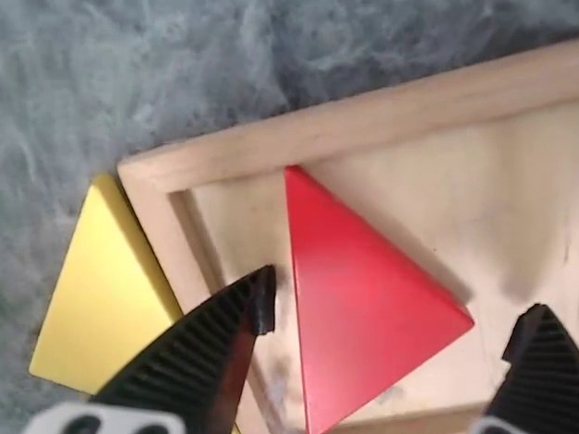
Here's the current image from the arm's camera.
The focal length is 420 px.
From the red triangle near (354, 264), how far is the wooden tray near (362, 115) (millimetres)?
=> 40 mm
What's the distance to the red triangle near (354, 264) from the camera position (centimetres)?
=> 11.1 cm
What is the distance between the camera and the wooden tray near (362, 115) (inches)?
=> 3.6 in
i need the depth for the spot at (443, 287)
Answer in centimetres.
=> 11.8 cm
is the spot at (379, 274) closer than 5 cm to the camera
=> nope
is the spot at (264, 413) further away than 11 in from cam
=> nope
